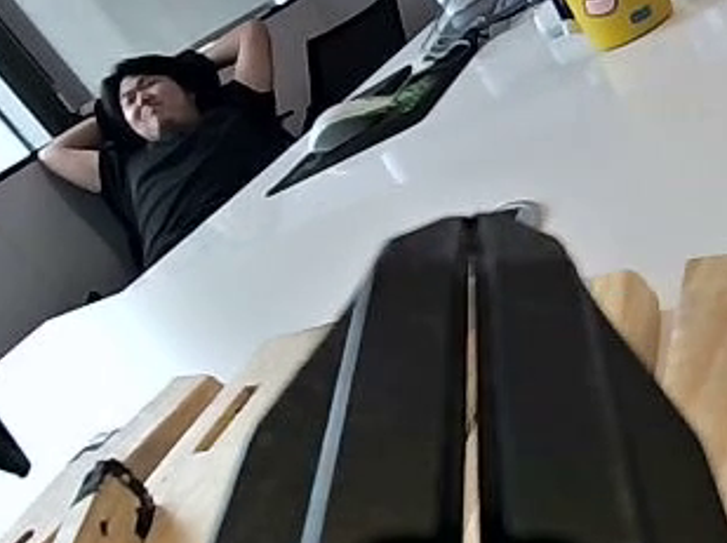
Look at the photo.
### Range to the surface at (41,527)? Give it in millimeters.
343 millimeters from the camera.

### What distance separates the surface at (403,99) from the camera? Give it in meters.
It's roughly 0.859 meters from the lens.

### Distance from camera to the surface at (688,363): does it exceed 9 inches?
no

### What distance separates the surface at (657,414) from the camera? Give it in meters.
I'd estimate 0.066 meters.

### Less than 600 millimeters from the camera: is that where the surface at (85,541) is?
yes

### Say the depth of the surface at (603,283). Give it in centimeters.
Depth: 21.5 centimeters.

